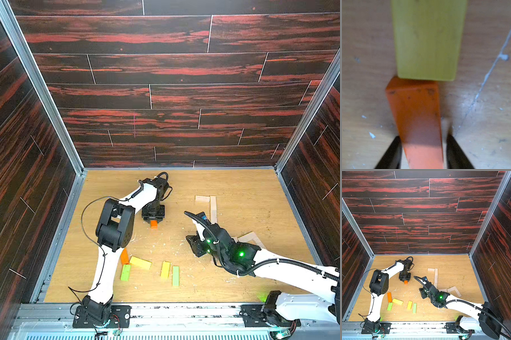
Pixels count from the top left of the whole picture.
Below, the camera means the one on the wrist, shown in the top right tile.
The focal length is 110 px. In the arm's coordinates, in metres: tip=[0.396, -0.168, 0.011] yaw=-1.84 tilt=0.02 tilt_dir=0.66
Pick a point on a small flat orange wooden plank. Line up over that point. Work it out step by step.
Small flat orange wooden plank: at (417, 115)
Where the gripper would land: (422, 141)
Offset right in the picture ~ -0.002 m
Offset up in the picture ~ 0.040 m
Picture right, in the arm's axes = (cos(yaw), sin(yaw)) = (cos(-1.84), sin(-1.84)) = (-0.266, -0.964)
Picture up, in the arm's axes = (-sin(yaw), cos(yaw)) = (0.964, -0.266)
Move = offset right * picture right + offset up * picture up = -0.002 * (-0.266, -0.964) + 0.040 * (0.964, -0.266) = (0.039, -0.009) m
Target = tip + move = (0.396, -0.168) + (0.039, -0.009) = (0.435, -0.177) m
Distance to move = sqrt(0.039**2 + (-0.009)**2) = 0.040 m
Lined up to begin with (within 0.02 m)? 0.040 >= 0.02, so no
